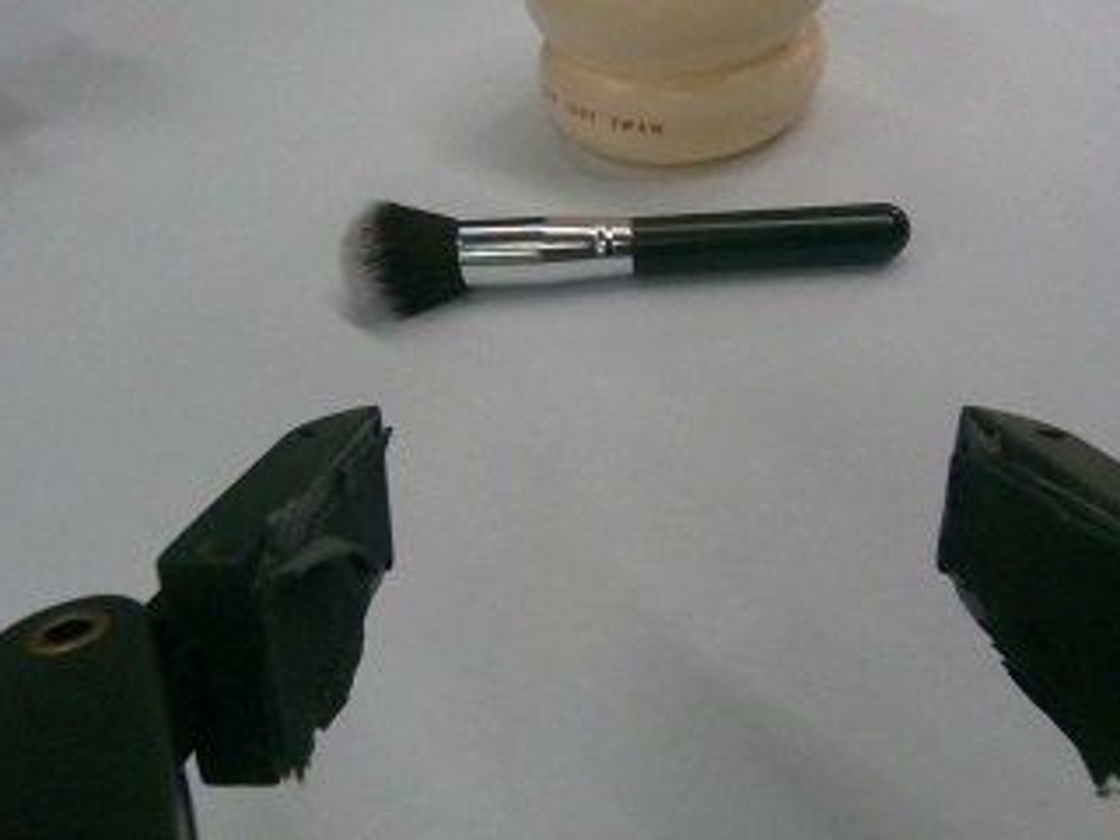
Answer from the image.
Please tell me the depth of the cream-coloured cup near [649, 117] as seen from the camera.
Answer: It's about 24.4 centimetres away.
real length of the brush handle near [810, 236]?
Answer: around 7.8 centimetres
How much jaw opening does the brush handle near [810, 236] require?
Answer: roughly 1.7 centimetres
depth from camera for the brush handle near [810, 236]
Answer: Roughly 21.6 centimetres from the viewpoint.
From the camera, how far is the makeup brush?
Answer: It's 22.2 centimetres away.
